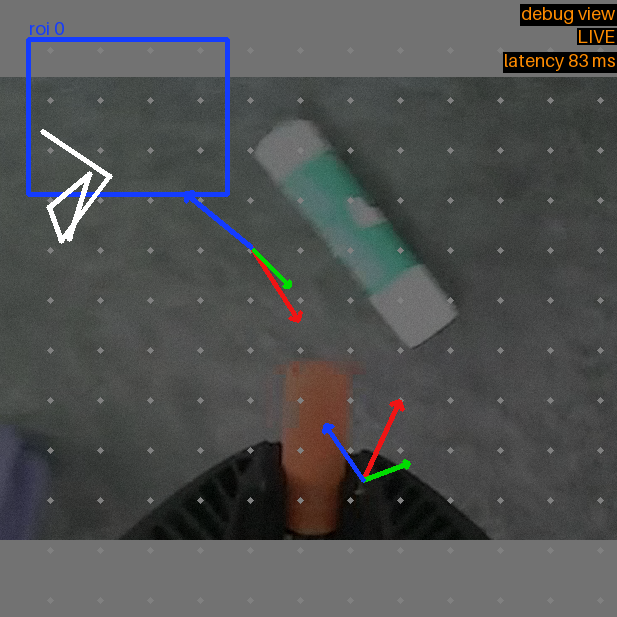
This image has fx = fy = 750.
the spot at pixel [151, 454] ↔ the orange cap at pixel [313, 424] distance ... 16.8cm.
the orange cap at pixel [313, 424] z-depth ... 12.3cm.
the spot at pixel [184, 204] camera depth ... 27.2cm.
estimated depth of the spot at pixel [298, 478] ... 12.5cm.
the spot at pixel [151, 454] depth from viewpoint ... 27.7cm.
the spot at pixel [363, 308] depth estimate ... 26.4cm.
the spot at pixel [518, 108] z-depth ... 25.3cm.
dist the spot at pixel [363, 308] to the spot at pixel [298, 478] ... 14.3cm.
